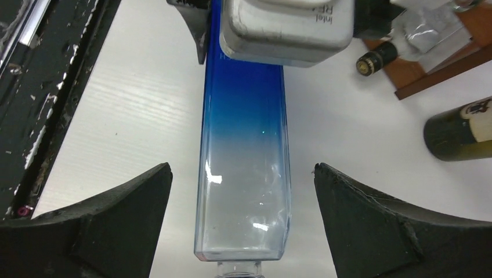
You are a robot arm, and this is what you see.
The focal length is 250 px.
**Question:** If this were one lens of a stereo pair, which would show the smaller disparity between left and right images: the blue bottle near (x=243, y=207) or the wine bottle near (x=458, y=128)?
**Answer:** The wine bottle.

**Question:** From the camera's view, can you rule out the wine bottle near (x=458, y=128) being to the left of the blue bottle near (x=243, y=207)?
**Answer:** Yes.

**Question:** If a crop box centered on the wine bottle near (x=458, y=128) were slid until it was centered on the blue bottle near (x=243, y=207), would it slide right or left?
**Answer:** Left.

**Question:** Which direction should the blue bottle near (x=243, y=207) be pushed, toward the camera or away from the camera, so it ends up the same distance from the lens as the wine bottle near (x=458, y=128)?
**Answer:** Away from the camera.

